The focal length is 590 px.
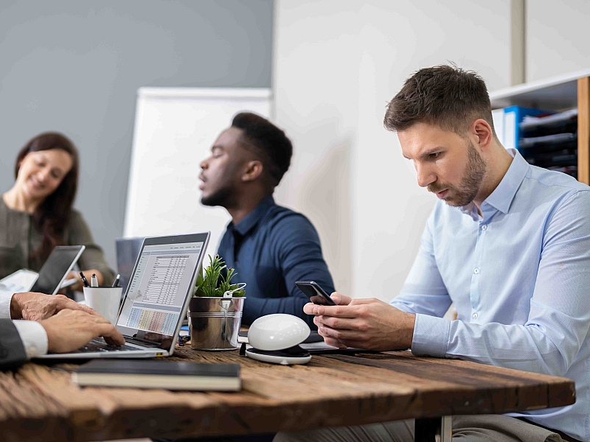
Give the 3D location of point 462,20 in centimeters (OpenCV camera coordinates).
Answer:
(80, -95, 280)

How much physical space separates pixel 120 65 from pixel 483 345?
11.3 feet

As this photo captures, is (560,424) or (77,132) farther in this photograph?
(77,132)

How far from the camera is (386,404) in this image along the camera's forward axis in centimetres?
75

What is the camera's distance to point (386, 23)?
3.15 metres

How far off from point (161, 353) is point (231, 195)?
1.66m

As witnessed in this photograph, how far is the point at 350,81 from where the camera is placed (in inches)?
139

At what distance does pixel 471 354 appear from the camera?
1.16m

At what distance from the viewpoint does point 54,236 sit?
3186 mm

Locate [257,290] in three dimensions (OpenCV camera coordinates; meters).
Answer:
(-0.15, 0.27, 2.27)

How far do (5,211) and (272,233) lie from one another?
171 centimetres

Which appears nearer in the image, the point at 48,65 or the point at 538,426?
the point at 538,426

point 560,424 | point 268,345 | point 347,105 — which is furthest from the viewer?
point 347,105

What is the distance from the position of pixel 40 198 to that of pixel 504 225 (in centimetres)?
266

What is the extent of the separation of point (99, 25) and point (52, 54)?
1.21 ft

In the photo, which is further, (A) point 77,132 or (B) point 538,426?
(A) point 77,132

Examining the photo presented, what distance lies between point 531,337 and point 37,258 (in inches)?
107

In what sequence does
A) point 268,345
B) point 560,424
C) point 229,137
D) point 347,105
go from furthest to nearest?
point 347,105 → point 229,137 → point 560,424 → point 268,345

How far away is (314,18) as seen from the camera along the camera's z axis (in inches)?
146

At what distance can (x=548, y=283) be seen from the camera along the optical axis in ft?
4.07

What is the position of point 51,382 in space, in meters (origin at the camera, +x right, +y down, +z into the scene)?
(-0.32, 0.21, 0.78)

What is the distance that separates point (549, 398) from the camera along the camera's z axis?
0.89m

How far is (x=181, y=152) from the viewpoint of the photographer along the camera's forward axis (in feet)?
11.9
